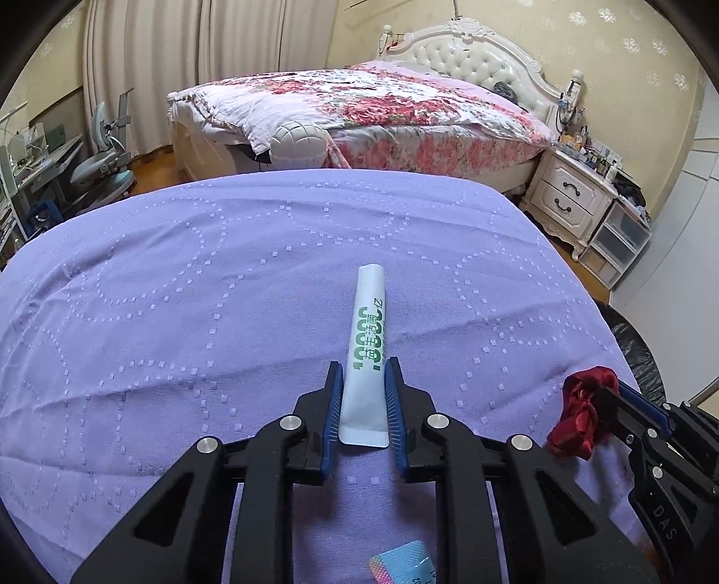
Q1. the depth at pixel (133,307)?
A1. 13.0 centimetres

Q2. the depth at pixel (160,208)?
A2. 19.5 centimetres

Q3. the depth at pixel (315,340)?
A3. 13.6 centimetres

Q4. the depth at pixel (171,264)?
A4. 15.6 centimetres

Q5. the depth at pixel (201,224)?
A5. 18.4 centimetres

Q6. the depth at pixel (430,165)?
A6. 67.1 centimetres

